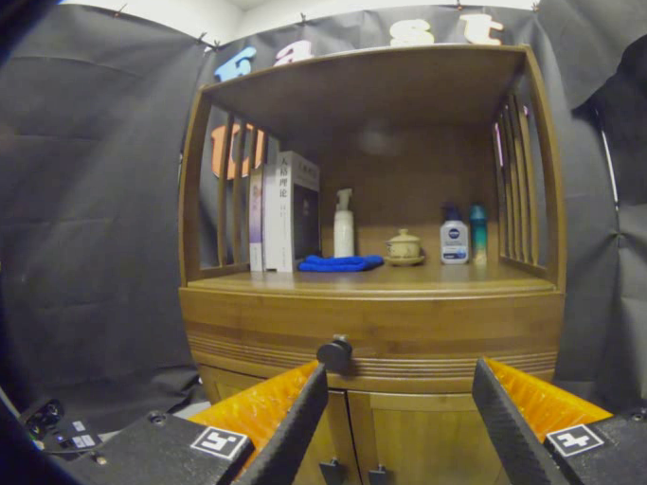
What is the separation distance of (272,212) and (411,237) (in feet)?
0.969

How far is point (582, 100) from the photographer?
606 millimetres

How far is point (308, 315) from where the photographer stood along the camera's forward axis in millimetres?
375

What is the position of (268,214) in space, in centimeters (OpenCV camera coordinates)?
(-11.5, -6.4, 61.9)

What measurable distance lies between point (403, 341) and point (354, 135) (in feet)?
1.920

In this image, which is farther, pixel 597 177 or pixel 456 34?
pixel 456 34

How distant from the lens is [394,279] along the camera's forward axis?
17.43 inches

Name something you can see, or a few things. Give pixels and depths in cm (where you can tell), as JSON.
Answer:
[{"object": "countertop", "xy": [450, 279]}, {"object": "white pump bottle", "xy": [344, 224], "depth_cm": 68.3}, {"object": "dark round knob", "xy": [334, 352], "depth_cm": 32.7}, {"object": "small lidded cup", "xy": [404, 246], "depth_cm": 60.5}, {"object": "blue cloth", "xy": [339, 262], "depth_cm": 58.9}, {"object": "wooden cabinet", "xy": [374, 315], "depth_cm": 34.4}]

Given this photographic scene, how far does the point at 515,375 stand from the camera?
0.101 metres

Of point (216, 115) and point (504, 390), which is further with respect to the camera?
point (216, 115)

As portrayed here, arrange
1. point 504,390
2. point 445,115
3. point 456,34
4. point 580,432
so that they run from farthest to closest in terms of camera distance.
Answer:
point 456,34 → point 445,115 → point 504,390 → point 580,432

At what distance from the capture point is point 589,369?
0.614m

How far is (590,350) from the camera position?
0.625 m

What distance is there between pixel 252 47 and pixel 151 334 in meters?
1.509

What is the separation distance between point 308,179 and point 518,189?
0.446 metres

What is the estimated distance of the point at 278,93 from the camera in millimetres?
498

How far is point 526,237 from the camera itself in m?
0.403

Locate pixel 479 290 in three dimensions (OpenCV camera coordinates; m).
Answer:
(0.177, 0.065, 0.314)
